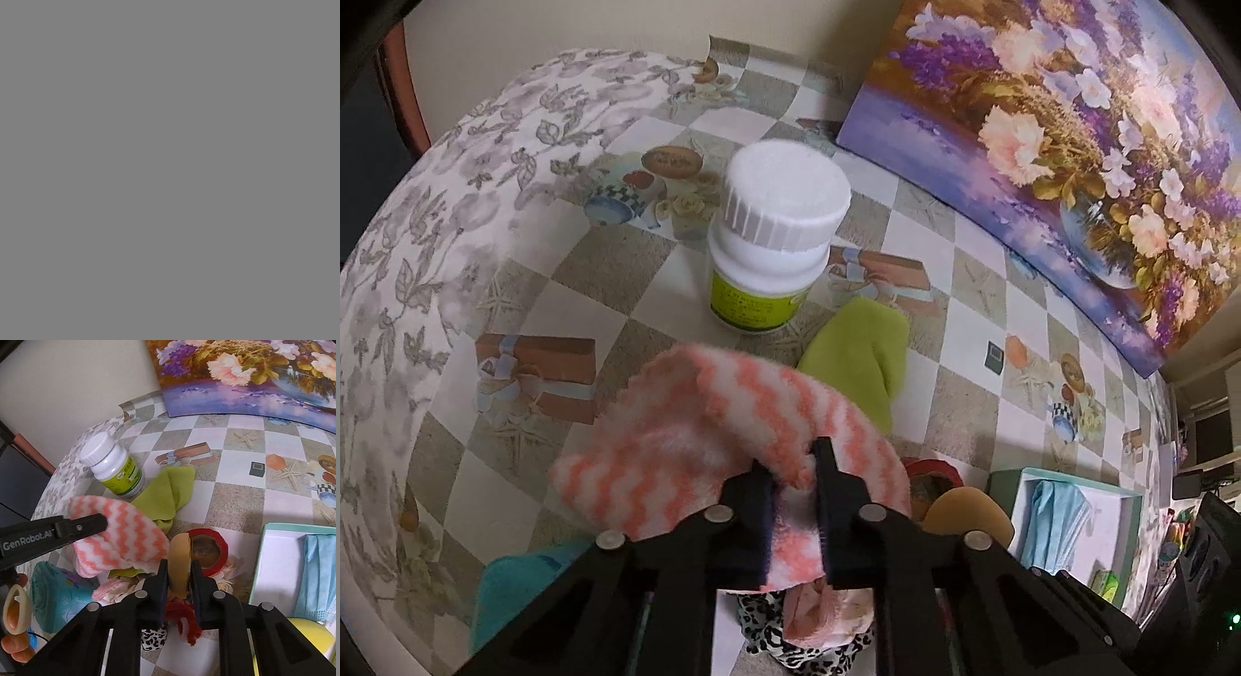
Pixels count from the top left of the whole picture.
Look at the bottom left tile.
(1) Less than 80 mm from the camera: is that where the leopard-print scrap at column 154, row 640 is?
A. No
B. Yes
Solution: A.
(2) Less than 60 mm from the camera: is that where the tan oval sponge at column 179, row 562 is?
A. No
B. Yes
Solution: A.
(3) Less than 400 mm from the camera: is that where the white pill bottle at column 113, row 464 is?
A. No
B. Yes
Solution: B.
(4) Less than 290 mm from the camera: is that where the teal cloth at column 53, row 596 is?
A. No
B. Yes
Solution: B.
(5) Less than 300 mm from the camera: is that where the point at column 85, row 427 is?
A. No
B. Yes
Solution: A.
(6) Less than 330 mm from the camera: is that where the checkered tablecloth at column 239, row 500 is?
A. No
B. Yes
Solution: B.
